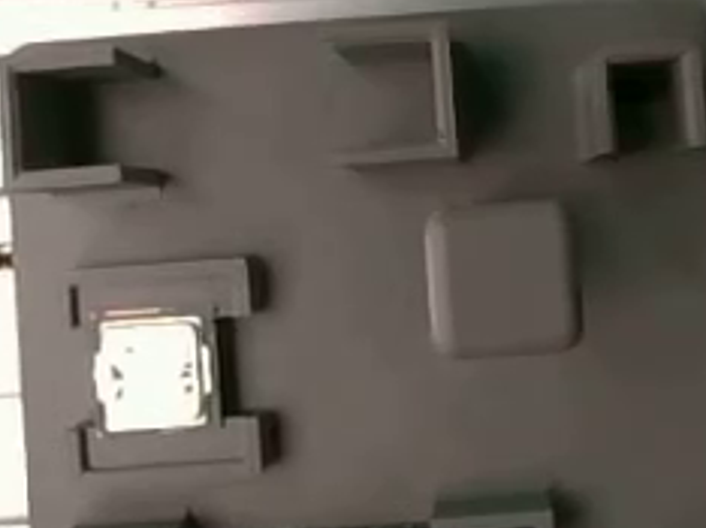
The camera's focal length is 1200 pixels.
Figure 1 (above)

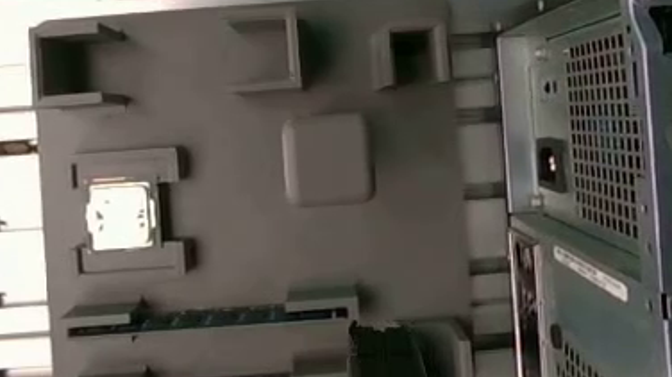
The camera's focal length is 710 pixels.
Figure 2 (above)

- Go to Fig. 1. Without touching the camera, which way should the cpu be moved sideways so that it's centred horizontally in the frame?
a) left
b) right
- b
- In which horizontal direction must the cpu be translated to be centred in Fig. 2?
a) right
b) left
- a
